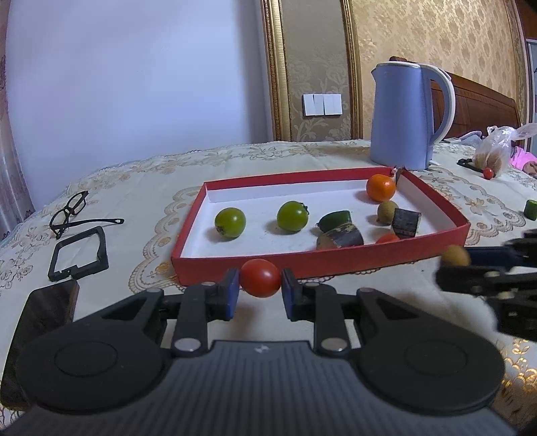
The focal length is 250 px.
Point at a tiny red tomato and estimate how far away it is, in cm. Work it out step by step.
Pixel: (260, 279)
Edges: (260, 258), (260, 297)
Span in the image = 297 - 258 = 39 px
True span ≈ 2.3 cm
Depth = focal length × true span / span in the image = 250 × 2.3 / 39 = 14.7 cm
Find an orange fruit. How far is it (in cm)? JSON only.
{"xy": [379, 186], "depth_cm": 32.0}
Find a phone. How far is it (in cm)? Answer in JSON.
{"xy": [56, 302], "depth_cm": 18.2}
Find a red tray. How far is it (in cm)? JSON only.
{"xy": [446, 223], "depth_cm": 24.7}
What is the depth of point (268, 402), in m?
0.041
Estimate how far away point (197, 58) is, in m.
0.829
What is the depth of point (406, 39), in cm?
90.3
